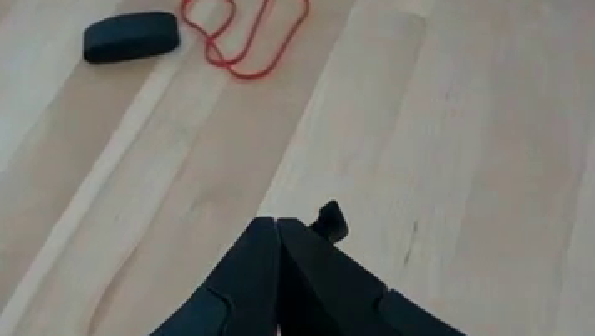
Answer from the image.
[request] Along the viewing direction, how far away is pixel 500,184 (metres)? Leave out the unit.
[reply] 0.287
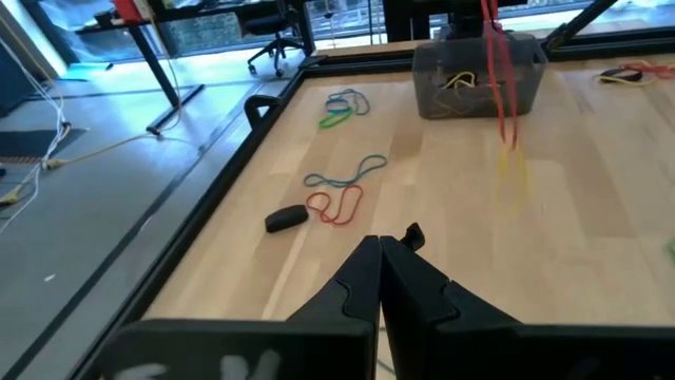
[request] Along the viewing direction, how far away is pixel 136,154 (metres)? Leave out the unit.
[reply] 2.540
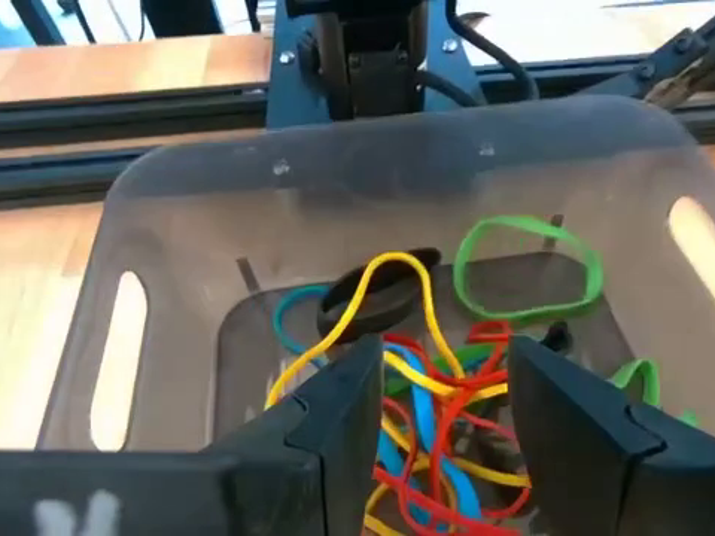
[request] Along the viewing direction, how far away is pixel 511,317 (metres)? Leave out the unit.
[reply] 0.201
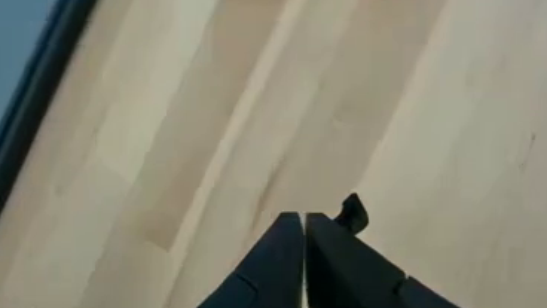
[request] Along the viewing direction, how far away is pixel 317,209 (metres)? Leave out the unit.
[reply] 0.295
